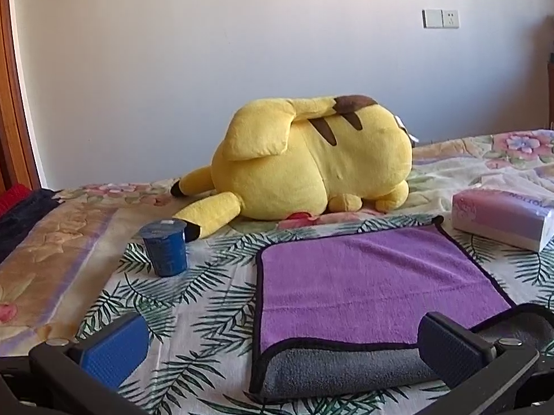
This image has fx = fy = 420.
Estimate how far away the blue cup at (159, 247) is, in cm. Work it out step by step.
Real size ≈ 5.4 cm
Endpoints: (145, 248), (185, 246)
Apparent size = √((185 − 145)² + (248 − 246)²) = 40 px
Distance = focal length × real size ÷ apparent size = 420 × 5.4 ÷ 40 = 56.7 cm
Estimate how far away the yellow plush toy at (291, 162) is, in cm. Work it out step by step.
Real size ≈ 20.9 cm
Endpoints: (282, 98), (298, 212)
Apparent size = √((298 − 282)² + (212 − 98)²) = 115 px
Distance = focal length × real size ÷ apparent size = 420 × 20.9 ÷ 115 = 76.3 cm
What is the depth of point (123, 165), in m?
1.763
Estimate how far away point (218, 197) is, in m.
0.715
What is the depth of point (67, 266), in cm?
60.4
